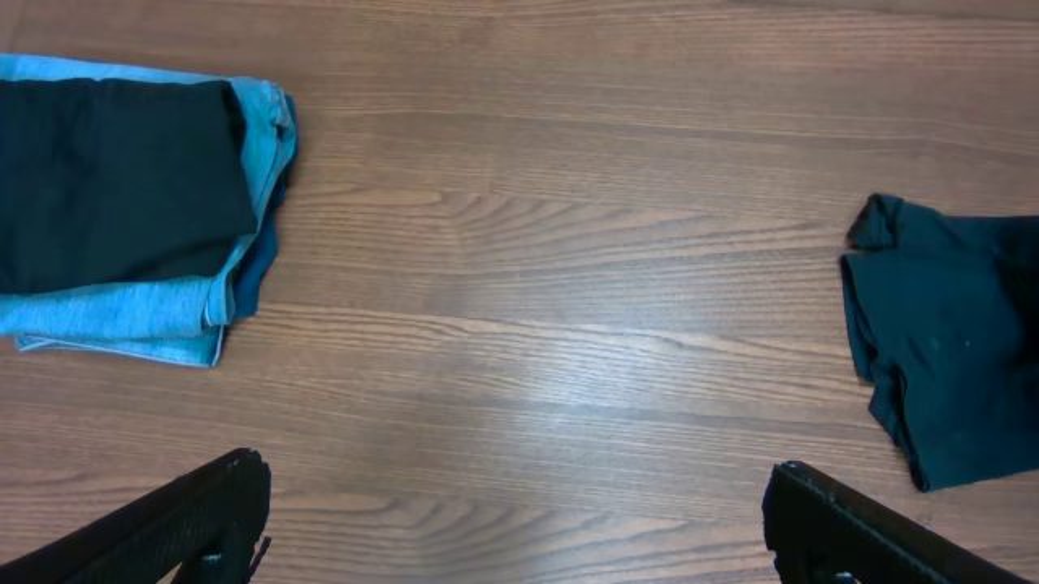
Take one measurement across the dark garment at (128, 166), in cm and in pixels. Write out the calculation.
True size ≈ 15.6 cm
Opposite edges: (128, 81), (128, 281)
Size in pixels = 281 - 81 = 200 px
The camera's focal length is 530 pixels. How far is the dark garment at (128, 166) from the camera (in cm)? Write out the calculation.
Depth = focal length × true size / size in pixels = 530 × 15.6 / 200 = 41.3 cm
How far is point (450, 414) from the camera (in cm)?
47.0
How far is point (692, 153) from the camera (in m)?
0.53
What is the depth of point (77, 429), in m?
0.47
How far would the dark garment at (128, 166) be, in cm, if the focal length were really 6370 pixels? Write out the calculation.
Depth = focal length × true size / size in pixels = 6370 × 15.6 / 200 = 496.9 cm
